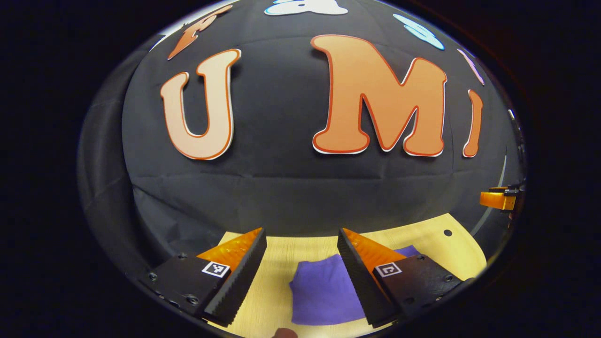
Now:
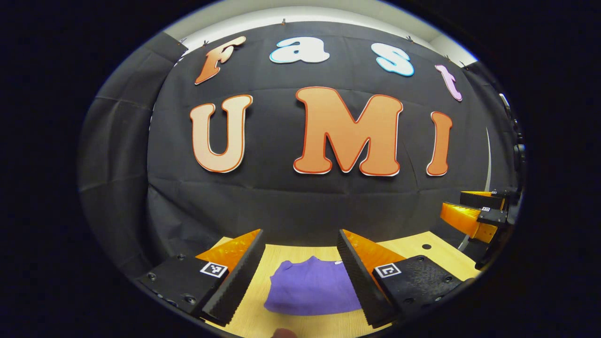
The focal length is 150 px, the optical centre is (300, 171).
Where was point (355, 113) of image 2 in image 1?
[399, 73]
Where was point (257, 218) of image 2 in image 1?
[263, 211]
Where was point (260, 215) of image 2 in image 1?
[267, 209]
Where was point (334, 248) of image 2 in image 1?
hidden
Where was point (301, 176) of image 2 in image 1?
[323, 158]
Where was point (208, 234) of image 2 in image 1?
[209, 231]
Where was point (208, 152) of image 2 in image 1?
[187, 135]
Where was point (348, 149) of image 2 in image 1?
[391, 120]
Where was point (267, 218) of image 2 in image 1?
[277, 212]
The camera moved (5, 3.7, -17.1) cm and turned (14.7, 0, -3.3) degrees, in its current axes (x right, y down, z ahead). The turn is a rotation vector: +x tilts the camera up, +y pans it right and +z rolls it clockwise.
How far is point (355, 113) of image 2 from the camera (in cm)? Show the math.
Match in image 1: (399, 73)
Lens distortion: too large to triangulate
Depth by eye ≈ 44.6 cm
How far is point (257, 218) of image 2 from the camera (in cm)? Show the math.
Match in image 1: (263, 211)
Lens distortion: too large to triangulate
Depth by eye ≈ 56.1 cm
